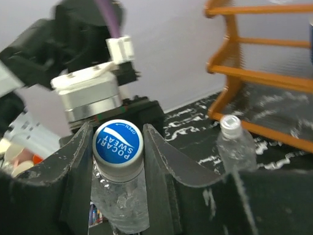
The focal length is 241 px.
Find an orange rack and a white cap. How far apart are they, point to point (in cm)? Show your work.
Orange rack: pixel (231, 40), depth ≈ 62.6 cm
White cap: pixel (231, 124), depth ≈ 39.1 cm
Gap in the image plane ≈ 22.1 cm
Depth gap = 62.6 − 39.1 = 23.5 cm
Straight-line distance = √(gap in the image plane² + depth gap²) = √(22.1² + 23.5²) = 32.3 cm
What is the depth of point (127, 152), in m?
0.122
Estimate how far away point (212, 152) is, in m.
0.610
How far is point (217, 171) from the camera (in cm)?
56.6
